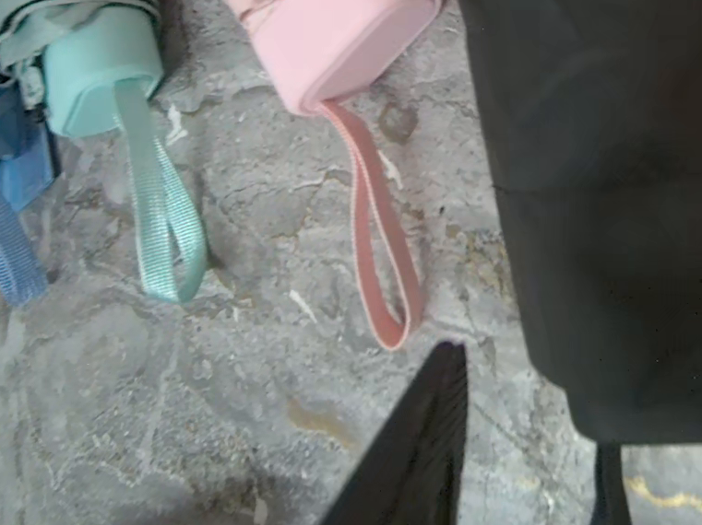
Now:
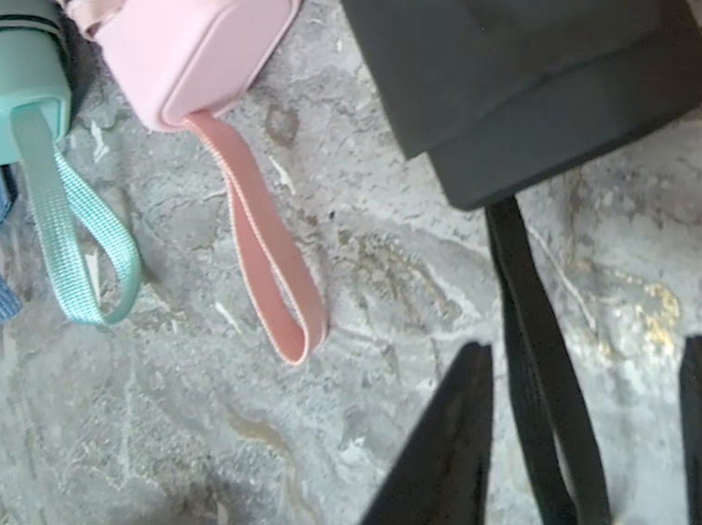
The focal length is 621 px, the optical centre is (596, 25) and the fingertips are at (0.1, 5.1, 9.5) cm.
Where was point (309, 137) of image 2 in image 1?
[426, 136]
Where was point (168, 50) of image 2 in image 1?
[329, 40]
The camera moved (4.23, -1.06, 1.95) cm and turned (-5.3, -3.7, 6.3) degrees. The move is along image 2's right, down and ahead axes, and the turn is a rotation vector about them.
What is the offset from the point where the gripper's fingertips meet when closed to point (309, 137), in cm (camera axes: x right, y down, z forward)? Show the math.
Match in image 1: (426, 136)
Lens distortion: small
With the camera's turn undone = (426, 136) rotated by (5.3, 3.7, -6.3) degrees = (480, 92)
Parallax in x = 480 − 309 = 171 px
Pixels from centre = 480 − 596 = -116 px
Depth = (focal length × move right − pixels from centre × move ahead) / parallax = (621 × 4.23 − (-116) × 1.95) / 171 = (2626.83 − (-226.2)) / 171 = 2853.03 / 171 = 16.7 cm
Right of the camera ≈ -7.7 cm
Down from the camera ≈ 2.8 cm
From the fingertips = (right, down, depth) − fingertips = (-7.7, 2.8, 16.7) − (0.1, 5.1, 9.5) = (-7.8, -2.3, 7.2) cm
Between the fingers? no
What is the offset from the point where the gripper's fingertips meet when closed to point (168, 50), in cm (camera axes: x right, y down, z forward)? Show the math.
Match in image 1: (329, 40)
Lens distortion: small
With the camera's turn undone = (329, 40) rotated by (5.3, 3.7, -6.3) degrees = (375, 9)
Parallax in x = 375 − 168 = 207 px
Pixels from centre = 375 − 596 = -221 px
Depth = (focal length × move right − pixels from centre × move ahead) / parallax = (621 × 4.23 − (-221) × 1.95) / 207 = (2626.83 − (-430.95)) / 207 = 3057.78 / 207 = 14.8 cm
Right of the camera = (x − centre x) × depth / focal length = (168 − 596) × 14.8 / 621 = -10.2 cm
Down from the camera = (y − centre y) × depth / focal length = (50 − 25) × 14.8 / 621 = 0.6 cm
From the fingertips = (right, down, depth) − fingertips = (-10.2, 0.6, 14.8) − (0.1, 5.1, 9.5) = (-10.3, -4.5, 5.3) cm
Between the fingers? no
